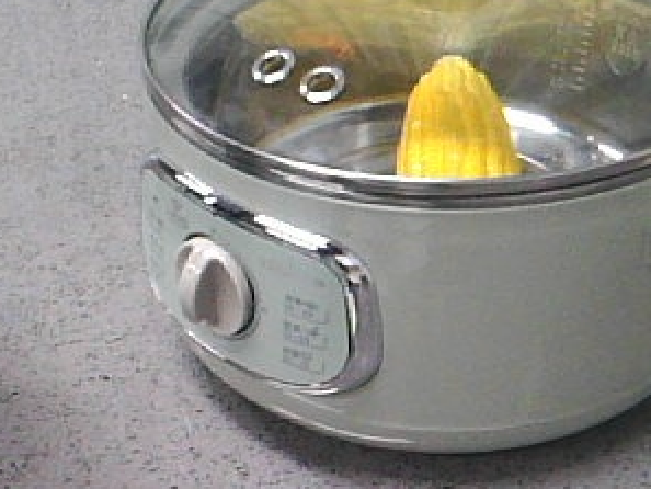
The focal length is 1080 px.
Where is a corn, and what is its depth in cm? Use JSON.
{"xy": [454, 134], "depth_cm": 44.1}
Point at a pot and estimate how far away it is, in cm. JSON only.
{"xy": [393, 310], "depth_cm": 36.5}
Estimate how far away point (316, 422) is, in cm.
42.0
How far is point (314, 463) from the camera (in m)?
0.442
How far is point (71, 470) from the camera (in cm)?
45.1
